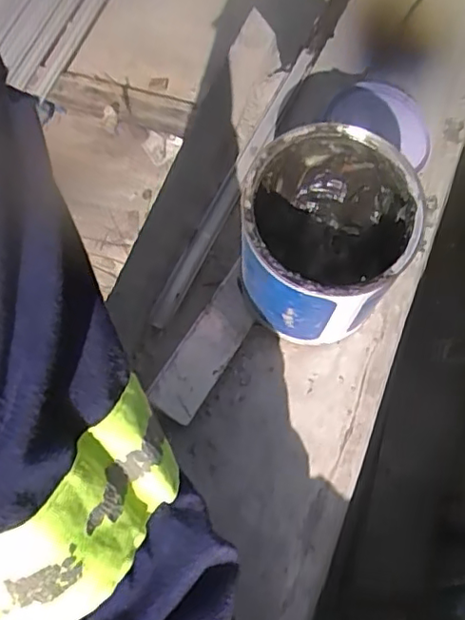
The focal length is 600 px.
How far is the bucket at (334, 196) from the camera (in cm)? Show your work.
Edges: (331, 122), (331, 343)
True span ~ 13.8 cm
Span in pixels = 343 - 122 = 221 px
Depth = focal length * true span / span in pixels = 600 * 13.8 / 221 = 37.5 cm
